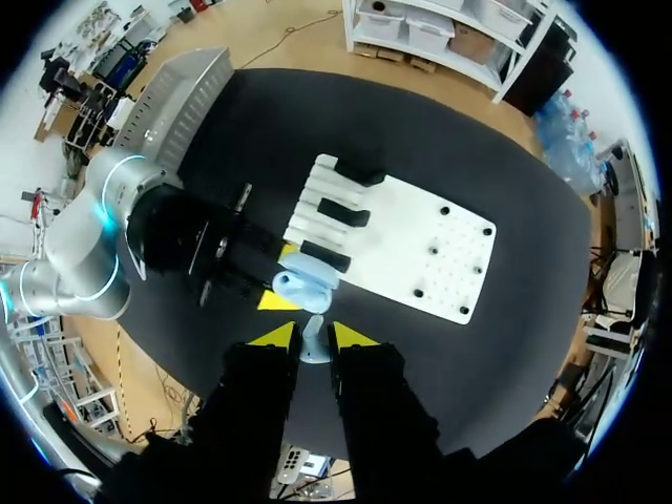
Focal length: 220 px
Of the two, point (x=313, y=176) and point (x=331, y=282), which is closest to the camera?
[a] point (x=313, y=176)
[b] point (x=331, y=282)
[b]
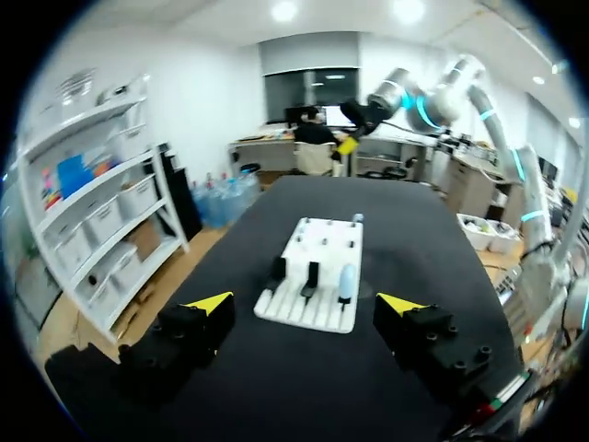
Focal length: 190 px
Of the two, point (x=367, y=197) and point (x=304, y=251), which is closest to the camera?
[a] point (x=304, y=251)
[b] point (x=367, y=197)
[a]
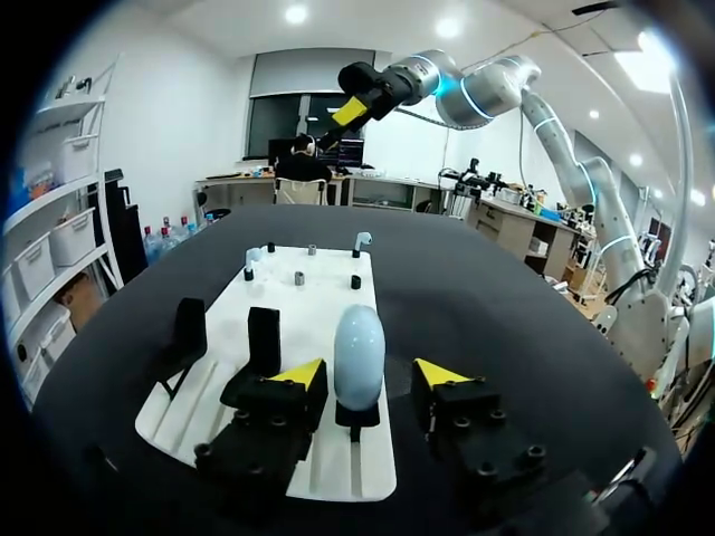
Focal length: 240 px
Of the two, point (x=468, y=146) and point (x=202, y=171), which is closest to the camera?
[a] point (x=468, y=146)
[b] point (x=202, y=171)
[b]
